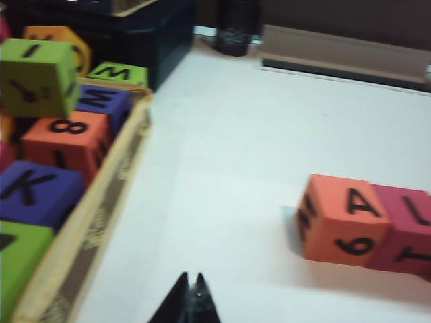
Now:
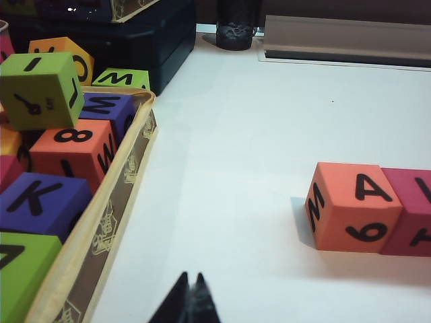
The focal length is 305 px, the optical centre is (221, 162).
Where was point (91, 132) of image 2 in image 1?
[86, 125]
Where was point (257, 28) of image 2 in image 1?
[255, 36]
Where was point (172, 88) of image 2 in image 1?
[168, 87]
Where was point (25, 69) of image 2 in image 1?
[22, 55]
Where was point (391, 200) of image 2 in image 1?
[380, 216]
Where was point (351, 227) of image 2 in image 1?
[341, 240]
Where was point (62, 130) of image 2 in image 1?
[57, 121]
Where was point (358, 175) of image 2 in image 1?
[350, 189]
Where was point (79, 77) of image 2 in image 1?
[77, 68]
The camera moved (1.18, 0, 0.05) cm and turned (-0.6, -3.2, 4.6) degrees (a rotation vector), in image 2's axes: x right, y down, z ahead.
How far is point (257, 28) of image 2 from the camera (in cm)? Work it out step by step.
Match in image 1: (255, 36)
Lens distortion: small
With the camera's turn undone = (255, 36) rotated by (0.6, 3.2, -4.6) degrees = (262, 28)
Shift in x = 262 - 257 = 5 px, too small to triangulate
Depth by eye ≈ 69.8 cm
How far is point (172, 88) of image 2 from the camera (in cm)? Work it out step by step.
Match in image 1: (168, 87)
Lens distortion: small
With the camera's turn undone = (168, 87) rotated by (0.6, 3.2, -4.6) degrees = (179, 88)
Shift in x = 179 - 172 = 7 px, too small to triangulate
Depth by eye ≈ 48.1 cm
